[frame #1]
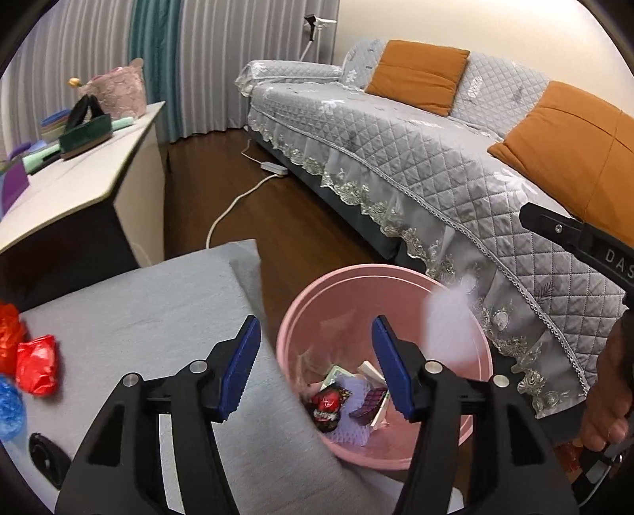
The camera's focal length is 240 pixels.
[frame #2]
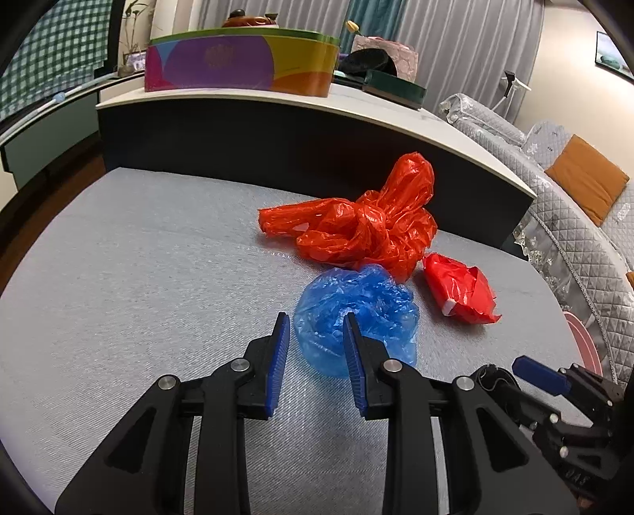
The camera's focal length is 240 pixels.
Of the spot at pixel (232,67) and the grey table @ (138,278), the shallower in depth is the grey table @ (138,278).
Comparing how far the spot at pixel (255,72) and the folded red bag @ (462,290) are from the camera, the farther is the spot at pixel (255,72).
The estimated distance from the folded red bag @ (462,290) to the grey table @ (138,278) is 244 millimetres.
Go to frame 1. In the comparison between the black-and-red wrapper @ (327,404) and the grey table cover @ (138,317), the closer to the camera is the grey table cover.
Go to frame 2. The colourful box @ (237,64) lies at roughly 185 millimetres from the camera.
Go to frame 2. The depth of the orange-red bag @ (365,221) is 162 millimetres.
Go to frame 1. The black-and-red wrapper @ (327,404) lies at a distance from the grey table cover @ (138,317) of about 329 millimetres.
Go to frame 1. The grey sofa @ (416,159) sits 456 millimetres from the camera.
